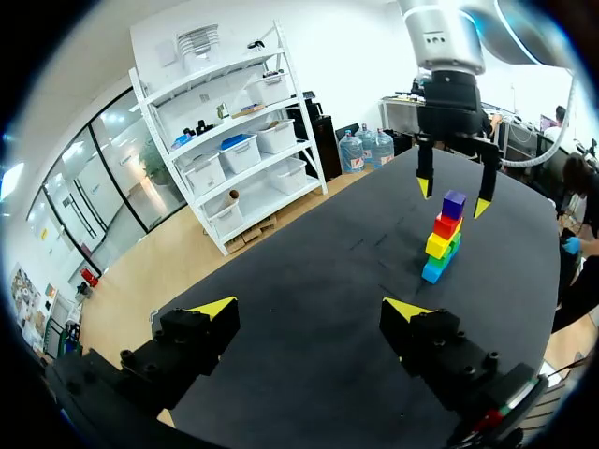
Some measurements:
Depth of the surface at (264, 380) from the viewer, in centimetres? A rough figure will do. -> 24 cm
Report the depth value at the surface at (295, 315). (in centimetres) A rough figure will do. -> 32 cm
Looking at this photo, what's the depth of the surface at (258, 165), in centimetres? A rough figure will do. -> 141 cm
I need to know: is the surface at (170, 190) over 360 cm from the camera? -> No
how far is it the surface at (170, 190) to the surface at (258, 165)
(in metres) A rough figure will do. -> 1.90 m
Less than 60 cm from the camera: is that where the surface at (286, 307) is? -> Yes
